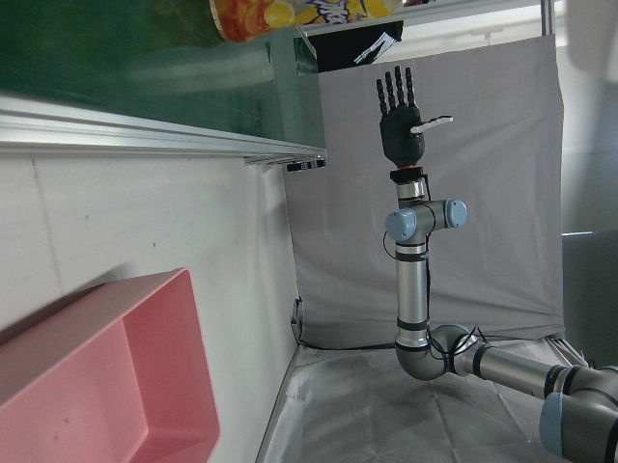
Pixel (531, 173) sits 4.8 ft from the camera.
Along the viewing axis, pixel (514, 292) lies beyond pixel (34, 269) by 3.6 ft.
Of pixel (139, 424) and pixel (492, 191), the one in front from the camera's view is pixel (139, 424).
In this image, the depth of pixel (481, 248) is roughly 5.0 ft.
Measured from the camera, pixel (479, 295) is 5.1 ft away.
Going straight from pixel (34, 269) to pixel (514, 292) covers 4.9 ft.
